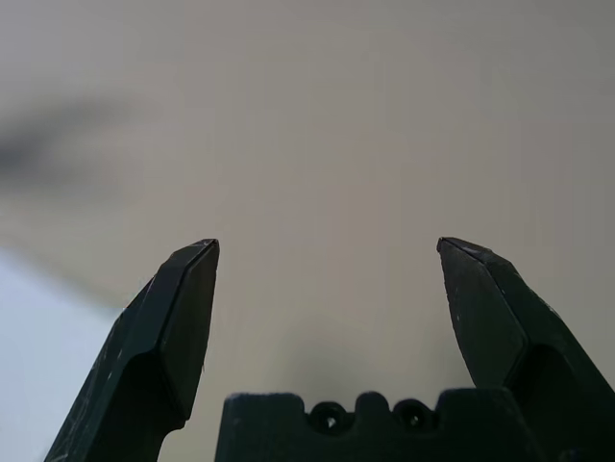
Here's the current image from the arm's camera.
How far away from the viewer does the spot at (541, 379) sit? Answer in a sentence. The spot at (541, 379) has a depth from the camera of 0.077 m.
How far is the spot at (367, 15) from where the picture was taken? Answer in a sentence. The spot at (367, 15) lies at roughly 0.443 m from the camera.
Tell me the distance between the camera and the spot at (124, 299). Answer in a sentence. Measured from the camera, the spot at (124, 299) is 0.220 m away.
